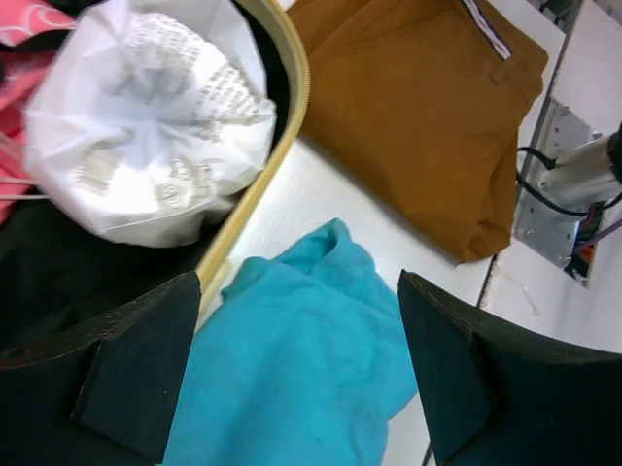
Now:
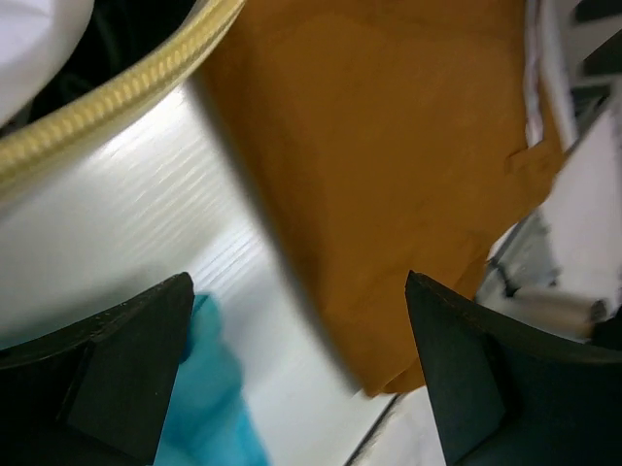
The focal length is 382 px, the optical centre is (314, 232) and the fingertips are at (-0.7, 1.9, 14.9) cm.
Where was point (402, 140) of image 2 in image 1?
[405, 99]
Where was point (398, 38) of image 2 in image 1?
[375, 50]
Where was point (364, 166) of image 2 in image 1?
[389, 123]
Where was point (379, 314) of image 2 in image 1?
[440, 201]
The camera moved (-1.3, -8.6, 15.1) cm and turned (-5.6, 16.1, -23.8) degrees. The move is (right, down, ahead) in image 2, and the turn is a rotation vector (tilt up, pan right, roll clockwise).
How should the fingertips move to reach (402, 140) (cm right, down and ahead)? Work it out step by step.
Same point in image 1: (405, 99)
Lens distortion: small
With the camera's turn undone = (405, 99) rotated by (5.6, -16.1, 23.8) degrees = (353, 90)
Disparity in y = 90 - 140 = -50 px
Pixels from centre = 90 - 232 = -142 px
Depth = (focal length · move down - pixels from centre · move ahead) / disparity = (382 · (-8.6) - (-142) · 15.1) / (-50) = (-3285.2 - (-2144.2)) / (-50) = -1141 / (-50) = 22.8 cm
Right of the camera = (x - centre x) · depth / focal length = (402 - 314) · 22.8 / 382 = 5.3 cm
Down from the camera = (y - centre y) · depth / focal length = (140 - 232) · 22.8 / 382 = -5.5 cm
Offset = (right, down, depth) - fingertips = (5.3, -5.5, 22.8) - (-0.7, 1.9, 14.9) = (6.0, -7.4, 7.9) cm
Between the fingers? no
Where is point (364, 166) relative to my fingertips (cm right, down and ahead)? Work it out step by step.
Same point in image 1: (389, 123)
Lens distortion: small
With the camera's turn undone = (389, 123) rotated by (5.6, -16.1, 23.8) degrees = (329, 104)
Disparity in y = 104 - 166 = -62 px
Pixels from centre = 104 - 232 = -128 px
Depth = (focal length · move down - pixels from centre · move ahead) / disparity = (382 · (-8.6) - (-128) · 15.1) / (-62) = (-3285.2 - (-1932.8)) / (-62) = -1352.4 / (-62) = 21.8 cm
Right of the camera = (x - centre x) · depth / focal length = (364 - 314) · 21.8 / 382 = 2.9 cm
Down from the camera = (y - centre y) · depth / focal length = (166 - 232) · 21.8 / 382 = -3.8 cm
Offset = (right, down, depth) - fingertips = (2.9, -3.8, 21.8) - (-0.7, 1.9, 14.9) = (3.6, -5.7, 6.9) cm
Between the fingers? no
